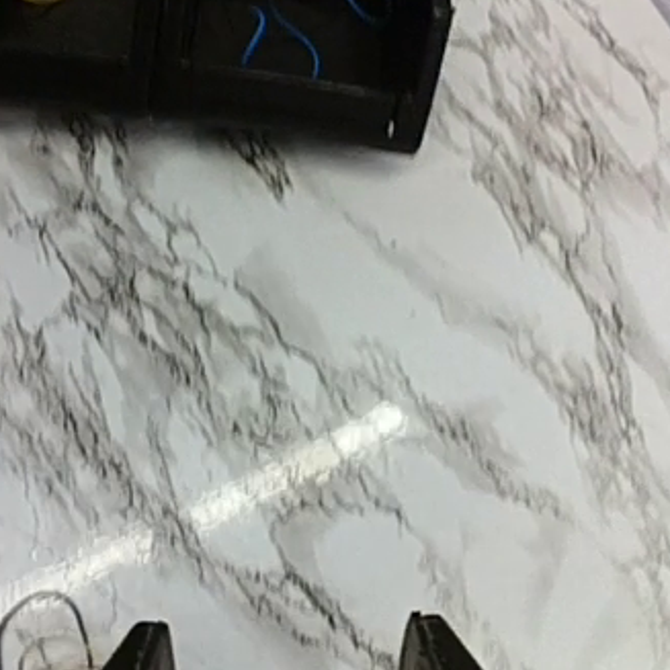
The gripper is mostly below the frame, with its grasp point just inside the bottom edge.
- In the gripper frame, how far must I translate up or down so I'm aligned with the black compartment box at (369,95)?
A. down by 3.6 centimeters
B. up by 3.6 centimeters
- B
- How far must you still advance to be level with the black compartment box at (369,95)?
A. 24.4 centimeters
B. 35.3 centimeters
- A
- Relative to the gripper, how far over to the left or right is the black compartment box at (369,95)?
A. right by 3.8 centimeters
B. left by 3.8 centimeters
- A
